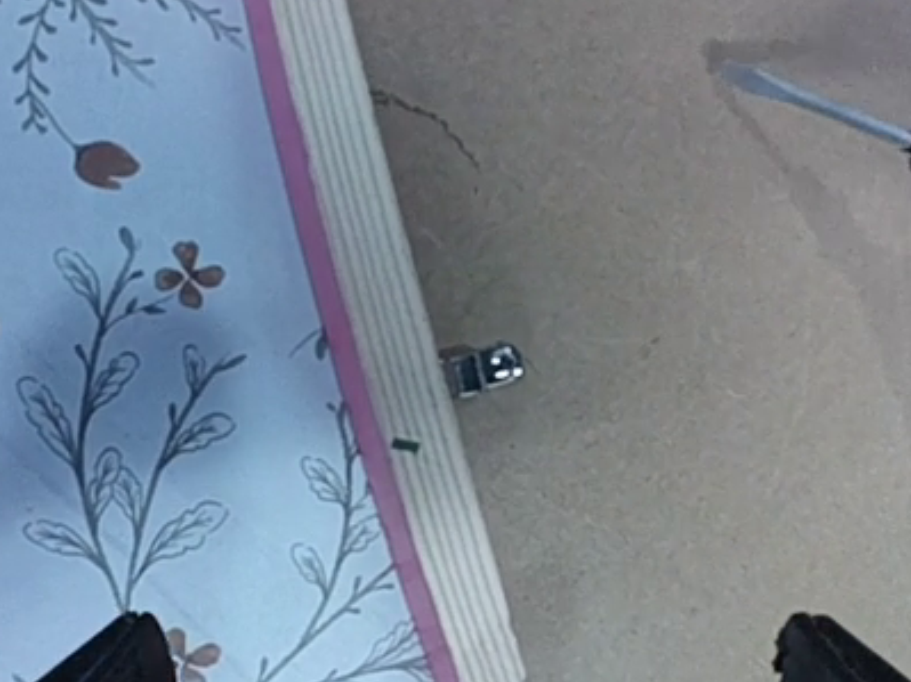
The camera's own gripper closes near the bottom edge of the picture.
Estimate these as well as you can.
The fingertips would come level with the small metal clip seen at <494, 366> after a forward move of 65 millimeters.
